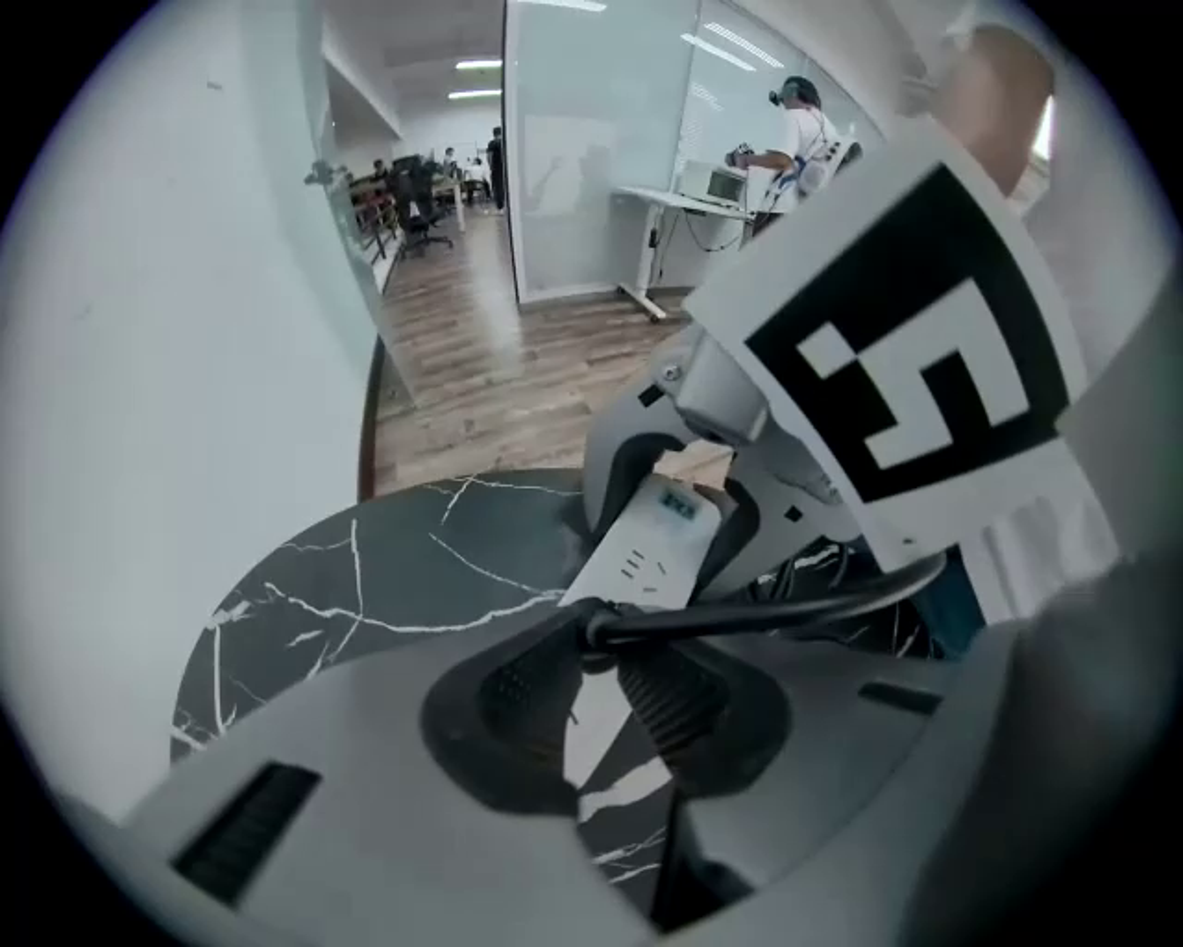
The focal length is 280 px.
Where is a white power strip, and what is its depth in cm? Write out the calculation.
Pixel: (647, 563)
Edges: (607, 532), (692, 592)
Apparent span = √((692 - 607)² + (592 - 532)²) = 104 px
Physical span ≈ 5.7 cm
Depth = focal length · physical span / apparent span = 280 · 5.7 / 104 = 15.3 cm
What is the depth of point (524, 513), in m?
0.189
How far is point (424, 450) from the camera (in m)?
1.093
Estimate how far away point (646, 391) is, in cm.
10.8
